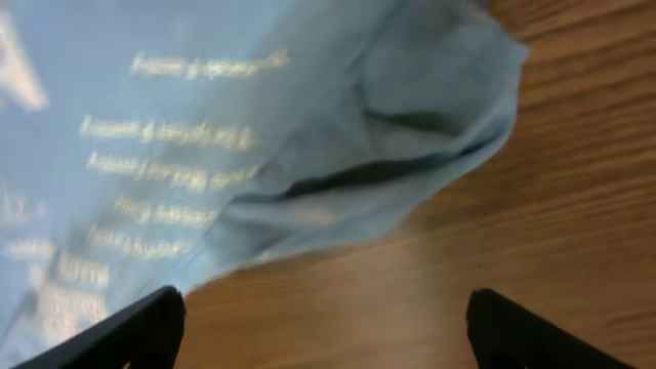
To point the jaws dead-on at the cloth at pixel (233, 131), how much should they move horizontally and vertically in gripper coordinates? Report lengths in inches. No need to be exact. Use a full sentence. The sideways and vertical offset from the gripper's axis to the cloth at pixel (233, 131) is 2 inches to the left and 1 inch up.
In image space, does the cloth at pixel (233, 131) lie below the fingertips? No.
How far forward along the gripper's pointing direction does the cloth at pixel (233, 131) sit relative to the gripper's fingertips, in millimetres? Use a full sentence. The forward offset of the cloth at pixel (233, 131) from the gripper's fingertips along the gripper's pointing direction is 90 millimetres.
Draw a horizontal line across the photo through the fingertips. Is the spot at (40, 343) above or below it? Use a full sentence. In the photo, the spot at (40, 343) is below the fingertips.
